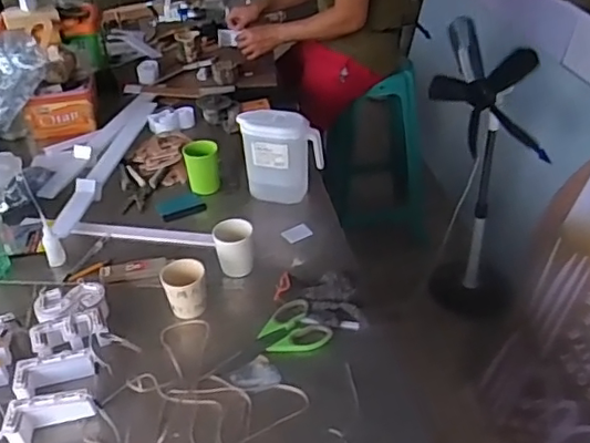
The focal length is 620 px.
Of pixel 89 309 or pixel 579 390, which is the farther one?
pixel 579 390

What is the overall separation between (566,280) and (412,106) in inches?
35.82

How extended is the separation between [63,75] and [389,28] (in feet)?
3.472

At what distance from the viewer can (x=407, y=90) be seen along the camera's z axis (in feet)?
7.208

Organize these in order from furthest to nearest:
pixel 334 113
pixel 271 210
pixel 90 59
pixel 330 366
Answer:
pixel 334 113, pixel 90 59, pixel 271 210, pixel 330 366

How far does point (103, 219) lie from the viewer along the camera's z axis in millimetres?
1370

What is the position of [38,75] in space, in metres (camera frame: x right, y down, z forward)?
(-0.656, -0.373, 1.626)

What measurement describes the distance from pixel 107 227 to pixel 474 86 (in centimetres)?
113.5

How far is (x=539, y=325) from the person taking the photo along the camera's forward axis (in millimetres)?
1659

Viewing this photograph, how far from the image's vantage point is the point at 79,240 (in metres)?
1.282

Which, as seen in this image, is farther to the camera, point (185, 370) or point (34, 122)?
point (34, 122)

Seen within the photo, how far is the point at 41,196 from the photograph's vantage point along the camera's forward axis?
1.433 meters

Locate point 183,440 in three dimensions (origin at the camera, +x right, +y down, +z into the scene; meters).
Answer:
(-0.159, 0.312, 0.896)

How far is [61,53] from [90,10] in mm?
304

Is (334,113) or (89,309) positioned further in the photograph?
(334,113)

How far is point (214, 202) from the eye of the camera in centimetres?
140.3

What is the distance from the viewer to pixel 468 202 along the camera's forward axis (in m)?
2.122

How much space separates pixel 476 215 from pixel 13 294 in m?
1.467

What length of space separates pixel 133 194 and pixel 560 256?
3.600ft

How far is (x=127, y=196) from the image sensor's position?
143.1 cm

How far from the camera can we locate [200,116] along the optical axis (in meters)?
1.708

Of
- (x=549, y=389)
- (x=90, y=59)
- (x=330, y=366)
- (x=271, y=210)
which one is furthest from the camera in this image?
(x=90, y=59)

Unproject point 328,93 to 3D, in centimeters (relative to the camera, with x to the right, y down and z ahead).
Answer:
(11.5, -44.2, 214.2)
